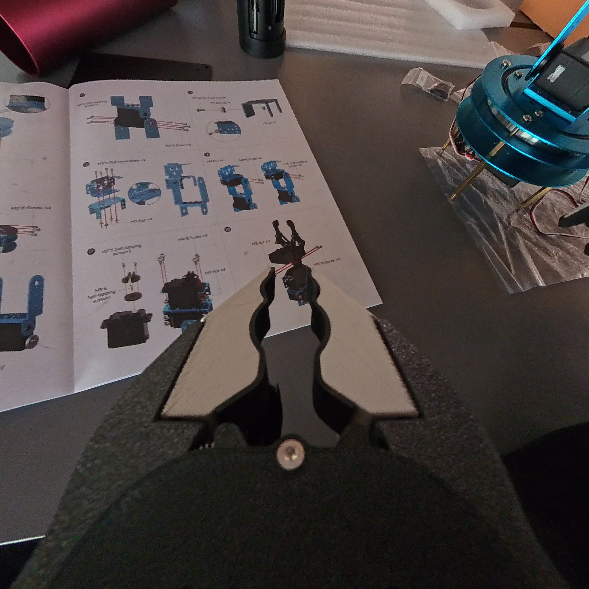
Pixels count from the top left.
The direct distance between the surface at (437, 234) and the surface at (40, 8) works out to 39.6cm.
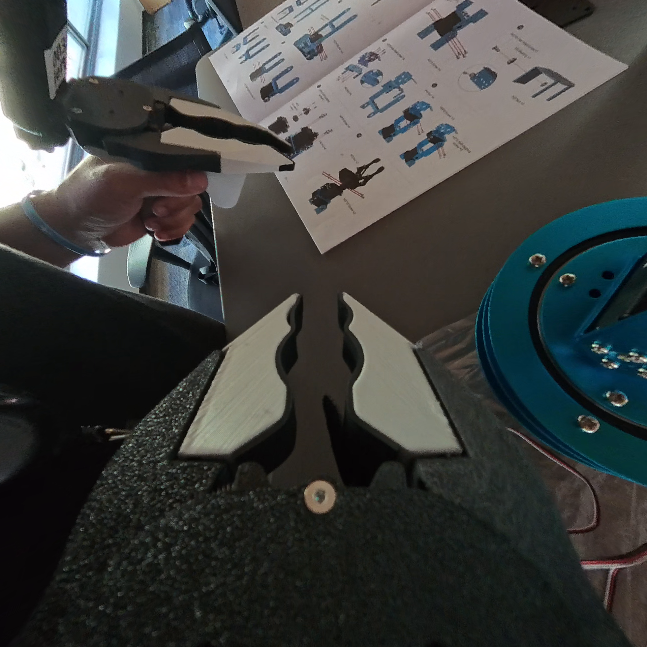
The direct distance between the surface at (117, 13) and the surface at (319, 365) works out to 446.0cm.
